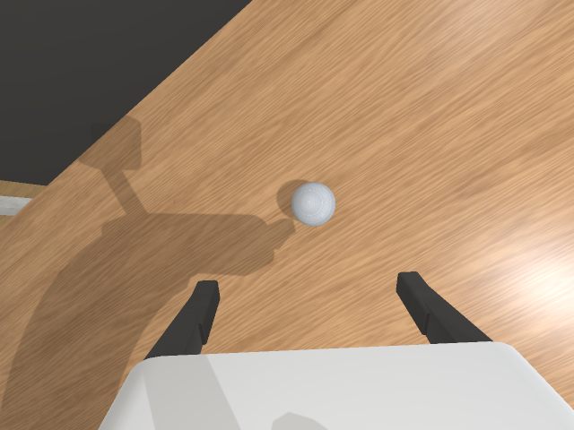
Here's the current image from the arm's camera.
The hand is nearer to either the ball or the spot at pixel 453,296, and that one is the ball.
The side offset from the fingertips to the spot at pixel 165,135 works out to 14 cm left.
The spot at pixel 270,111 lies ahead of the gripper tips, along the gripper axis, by 19 cm.
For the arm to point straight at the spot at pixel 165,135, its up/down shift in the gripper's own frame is 5 cm up.
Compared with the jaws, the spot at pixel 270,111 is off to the left.
